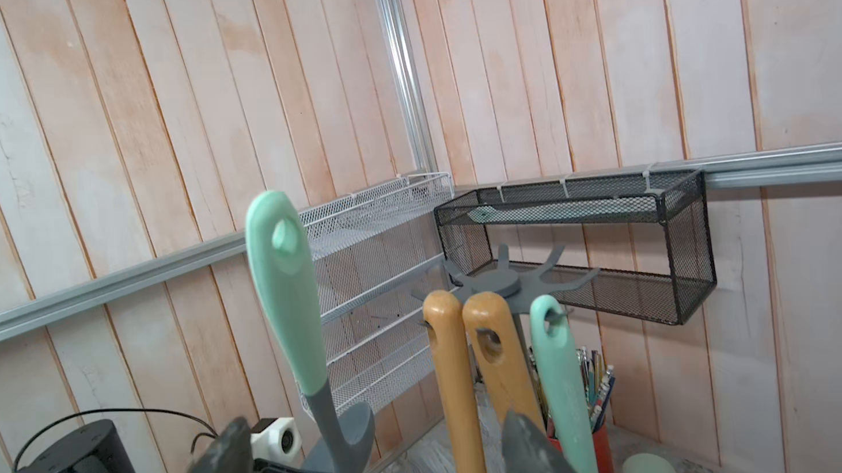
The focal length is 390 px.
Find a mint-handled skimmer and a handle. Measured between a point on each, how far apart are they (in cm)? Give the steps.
Mint-handled skimmer: at (552, 341), depth ≈ 18.4 cm
Handle: at (486, 317), depth ≈ 18.1 cm
Offset across the image ≈ 3.4 cm
Depth offset = 18.4 - 18.1 = 0.3 cm
Distance = sqrt(offset across the image^2 + depth offset^2) = sqrt(3.4^2 + 0.3^2) = 3.4 cm
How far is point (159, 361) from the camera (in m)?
0.569
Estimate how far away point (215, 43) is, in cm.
63.2
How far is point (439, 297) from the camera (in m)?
0.203
